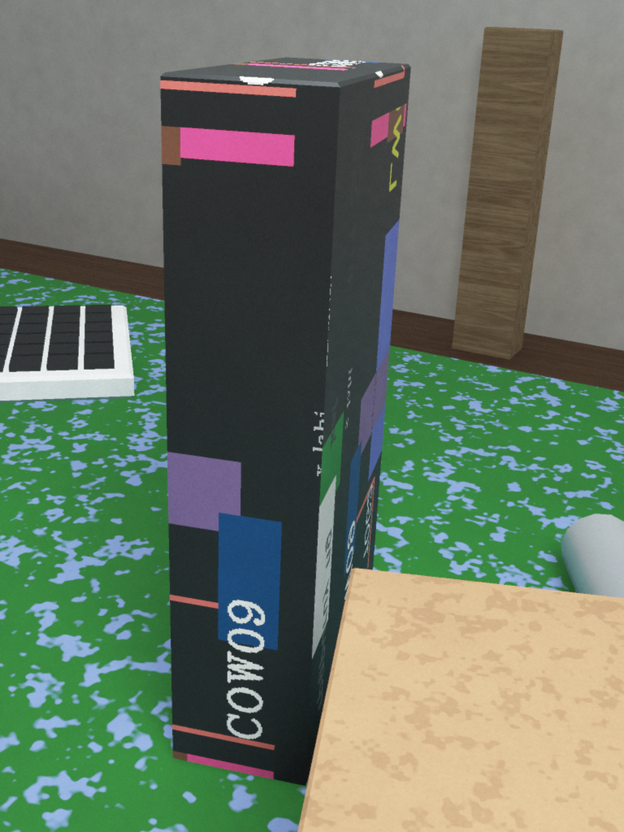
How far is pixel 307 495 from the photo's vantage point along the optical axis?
22.8 cm

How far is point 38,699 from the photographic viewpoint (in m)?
0.290

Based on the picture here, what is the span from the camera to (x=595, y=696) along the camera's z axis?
6.91 inches

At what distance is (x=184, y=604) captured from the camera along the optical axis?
24.8cm

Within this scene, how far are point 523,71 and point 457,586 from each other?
8.249 feet

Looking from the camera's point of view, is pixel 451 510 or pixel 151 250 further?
pixel 151 250

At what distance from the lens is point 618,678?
0.593ft

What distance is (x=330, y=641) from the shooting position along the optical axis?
10.65 inches

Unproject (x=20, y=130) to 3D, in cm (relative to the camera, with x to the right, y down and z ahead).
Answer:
(-110.8, -108.7, 368.5)

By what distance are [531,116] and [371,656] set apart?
8.324 ft

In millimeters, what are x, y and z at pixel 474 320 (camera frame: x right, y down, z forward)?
(465, -274, 2776)

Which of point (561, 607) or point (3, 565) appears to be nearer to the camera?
point (561, 607)

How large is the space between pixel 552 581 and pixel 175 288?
0.690 ft

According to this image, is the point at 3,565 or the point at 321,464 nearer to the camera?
the point at 321,464

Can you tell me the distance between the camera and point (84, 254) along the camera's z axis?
3.719m

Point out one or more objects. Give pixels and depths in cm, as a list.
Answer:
- box [273, 386]: 22.0 cm

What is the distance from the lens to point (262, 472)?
22.8 cm
